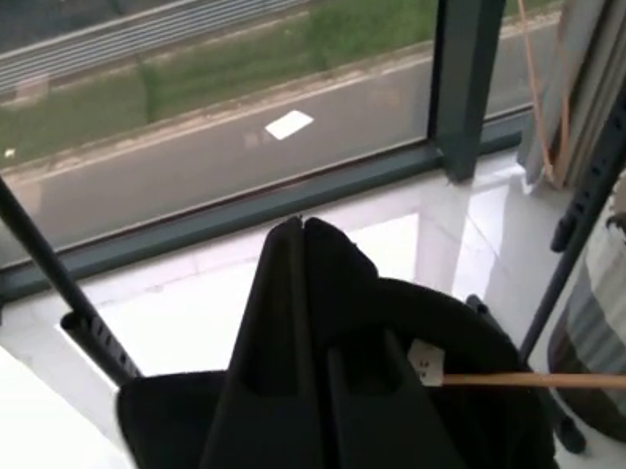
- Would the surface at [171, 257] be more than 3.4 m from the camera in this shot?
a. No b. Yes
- a
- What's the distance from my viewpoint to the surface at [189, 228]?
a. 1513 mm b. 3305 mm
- a
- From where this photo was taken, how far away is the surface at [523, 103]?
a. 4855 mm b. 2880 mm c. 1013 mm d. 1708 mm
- d
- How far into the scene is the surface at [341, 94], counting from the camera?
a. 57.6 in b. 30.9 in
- a
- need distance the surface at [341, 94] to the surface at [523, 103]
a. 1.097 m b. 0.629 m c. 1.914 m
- b
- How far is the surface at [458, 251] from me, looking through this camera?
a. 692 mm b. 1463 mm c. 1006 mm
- b
